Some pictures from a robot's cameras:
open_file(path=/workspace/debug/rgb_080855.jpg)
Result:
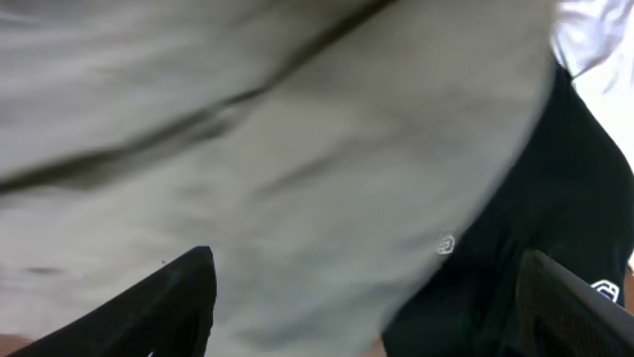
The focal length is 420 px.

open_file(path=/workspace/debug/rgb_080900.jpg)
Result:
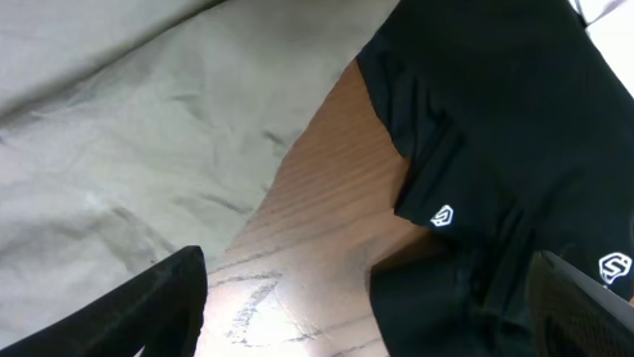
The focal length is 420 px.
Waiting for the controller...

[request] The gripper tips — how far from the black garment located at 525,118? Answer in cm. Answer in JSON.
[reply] {"value_cm": 20}
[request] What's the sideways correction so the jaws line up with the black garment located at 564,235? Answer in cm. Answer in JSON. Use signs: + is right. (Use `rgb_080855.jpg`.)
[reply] {"right_cm": 14}
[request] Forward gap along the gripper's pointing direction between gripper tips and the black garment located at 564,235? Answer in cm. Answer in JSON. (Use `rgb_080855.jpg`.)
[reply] {"value_cm": 16}
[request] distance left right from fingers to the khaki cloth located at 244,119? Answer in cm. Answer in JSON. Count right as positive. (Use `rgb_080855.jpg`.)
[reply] {"right_cm": -10}
